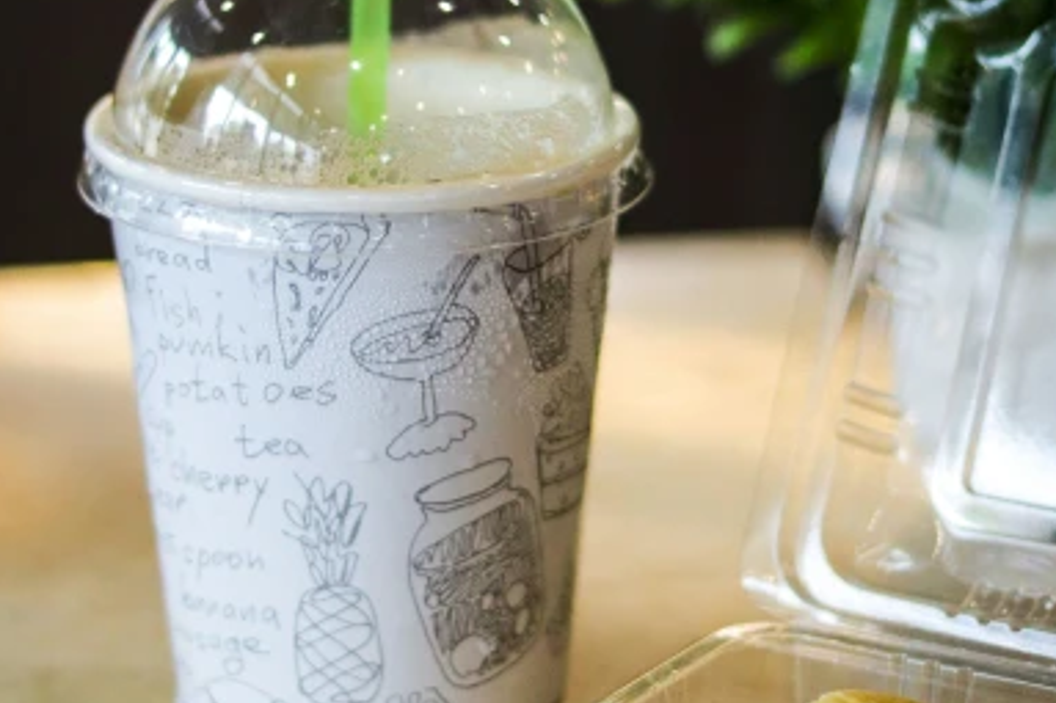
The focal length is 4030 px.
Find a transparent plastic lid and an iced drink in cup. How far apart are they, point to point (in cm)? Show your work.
Transparent plastic lid: pixel (293, 78), depth: about 66.4 cm
Iced drink in cup: pixel (365, 348), depth: about 64.1 cm
Offset across the image: about 4.5 cm
Depth offset = 66.4 - 64.1 = 2.3 cm
Total distance = sqrt(offset across the image^2 + depth offset^2) = sqrt(4.5^2 + 2.3^2) = 5.1 cm
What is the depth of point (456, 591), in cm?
65.6
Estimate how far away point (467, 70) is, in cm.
67.3
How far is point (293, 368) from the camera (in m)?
0.643
